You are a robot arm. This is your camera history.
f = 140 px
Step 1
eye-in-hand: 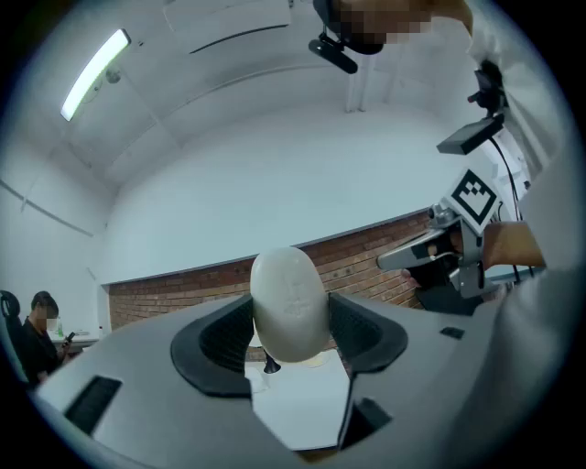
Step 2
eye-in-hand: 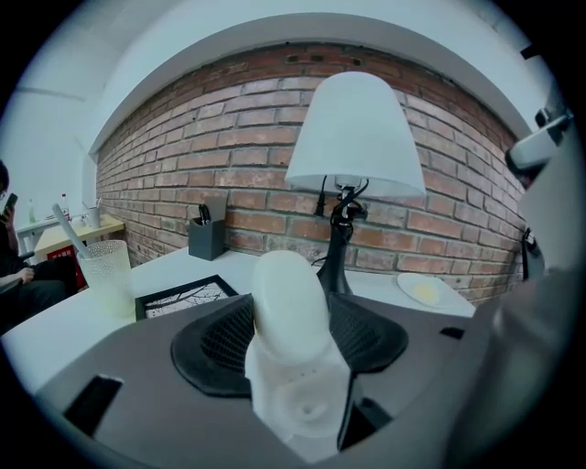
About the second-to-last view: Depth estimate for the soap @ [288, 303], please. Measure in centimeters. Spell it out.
nine centimetres
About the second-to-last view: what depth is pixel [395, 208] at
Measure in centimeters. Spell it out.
eighty-three centimetres
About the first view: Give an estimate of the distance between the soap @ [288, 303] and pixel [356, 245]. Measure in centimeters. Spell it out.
ninety-three centimetres
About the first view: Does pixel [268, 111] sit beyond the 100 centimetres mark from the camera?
yes
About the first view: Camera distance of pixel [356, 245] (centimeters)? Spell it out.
ninety-one centimetres
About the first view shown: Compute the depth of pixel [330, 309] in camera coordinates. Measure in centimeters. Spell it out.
nine centimetres
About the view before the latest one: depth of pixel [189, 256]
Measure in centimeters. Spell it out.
eighty-two centimetres
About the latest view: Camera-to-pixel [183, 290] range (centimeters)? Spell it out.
eighteen centimetres
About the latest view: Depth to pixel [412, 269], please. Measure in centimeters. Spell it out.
thirty-two centimetres
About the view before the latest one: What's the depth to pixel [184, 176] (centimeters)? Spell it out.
one hundred ten centimetres
